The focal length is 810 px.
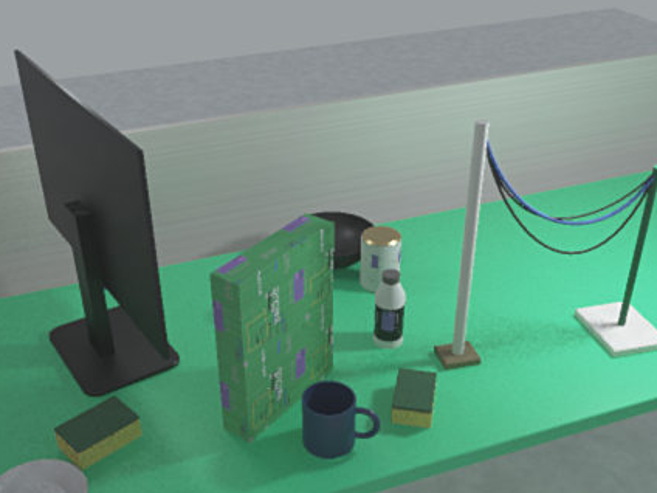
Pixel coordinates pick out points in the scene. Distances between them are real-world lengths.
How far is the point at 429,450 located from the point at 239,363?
12.20 inches

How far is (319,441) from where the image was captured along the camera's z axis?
3.779ft

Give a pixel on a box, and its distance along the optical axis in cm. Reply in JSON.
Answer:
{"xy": [273, 324], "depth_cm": 114.9}

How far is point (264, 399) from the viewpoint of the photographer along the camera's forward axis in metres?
1.19

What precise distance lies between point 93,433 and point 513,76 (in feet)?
4.05

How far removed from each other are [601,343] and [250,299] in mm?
662

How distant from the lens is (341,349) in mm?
1392

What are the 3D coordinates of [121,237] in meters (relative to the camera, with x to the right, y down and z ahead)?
(-0.292, -0.012, 1.134)

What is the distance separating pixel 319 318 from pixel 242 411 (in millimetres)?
190

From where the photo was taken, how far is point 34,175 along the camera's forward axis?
1558mm

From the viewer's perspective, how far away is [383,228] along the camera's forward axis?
5.039 ft

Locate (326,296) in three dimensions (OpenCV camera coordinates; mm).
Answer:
(-4, 78, 1249)

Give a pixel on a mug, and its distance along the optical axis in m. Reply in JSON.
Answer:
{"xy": [332, 430], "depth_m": 1.139}

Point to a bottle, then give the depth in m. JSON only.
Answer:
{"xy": [389, 310], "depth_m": 1.355}

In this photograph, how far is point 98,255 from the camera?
1270mm

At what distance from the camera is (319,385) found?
119.2 centimetres

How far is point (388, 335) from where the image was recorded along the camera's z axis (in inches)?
54.34

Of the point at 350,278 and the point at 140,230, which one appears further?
the point at 350,278
